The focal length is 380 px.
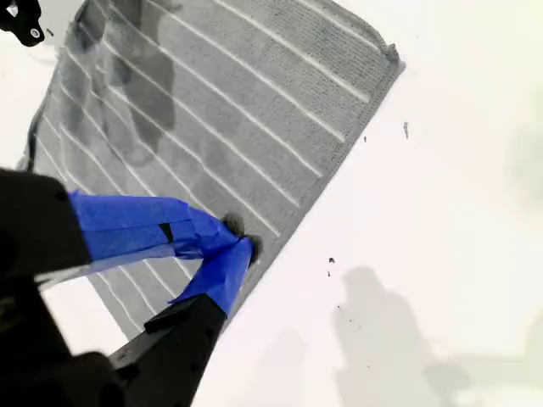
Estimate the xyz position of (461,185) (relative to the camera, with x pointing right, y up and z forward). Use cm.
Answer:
(9.3, 0.9, 19.3)

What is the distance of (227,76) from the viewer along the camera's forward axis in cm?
26.9

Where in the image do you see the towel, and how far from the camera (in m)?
(212, 109), 0.274 m

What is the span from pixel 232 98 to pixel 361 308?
0.16 metres

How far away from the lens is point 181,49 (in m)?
0.29

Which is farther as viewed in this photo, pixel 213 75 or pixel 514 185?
pixel 213 75

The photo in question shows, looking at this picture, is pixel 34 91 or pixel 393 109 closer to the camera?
pixel 393 109

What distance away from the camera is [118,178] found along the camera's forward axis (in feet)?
1.08

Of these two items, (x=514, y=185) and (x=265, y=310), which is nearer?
(x=514, y=185)

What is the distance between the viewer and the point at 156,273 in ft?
1.01

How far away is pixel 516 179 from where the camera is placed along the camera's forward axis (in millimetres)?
180

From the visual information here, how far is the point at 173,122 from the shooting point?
292 millimetres

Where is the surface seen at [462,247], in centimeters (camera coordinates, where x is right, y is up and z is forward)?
(9.4, -2.2, 19.3)

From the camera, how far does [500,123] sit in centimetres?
18.3

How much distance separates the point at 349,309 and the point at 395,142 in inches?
3.91

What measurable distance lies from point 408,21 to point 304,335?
190 mm

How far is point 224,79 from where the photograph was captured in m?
0.27

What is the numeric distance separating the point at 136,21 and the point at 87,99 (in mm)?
85
